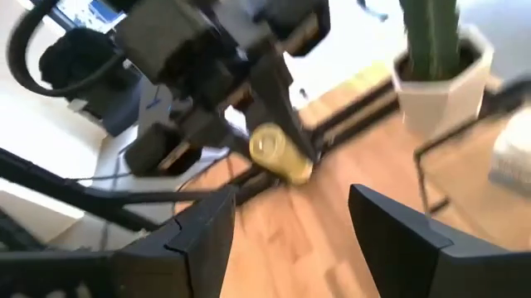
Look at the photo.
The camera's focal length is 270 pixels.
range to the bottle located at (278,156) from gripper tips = 0.089 metres
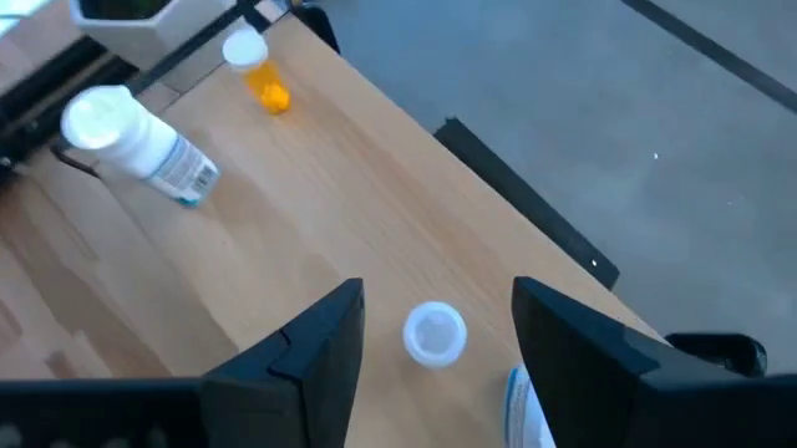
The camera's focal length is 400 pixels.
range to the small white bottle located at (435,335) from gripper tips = 0.094 metres
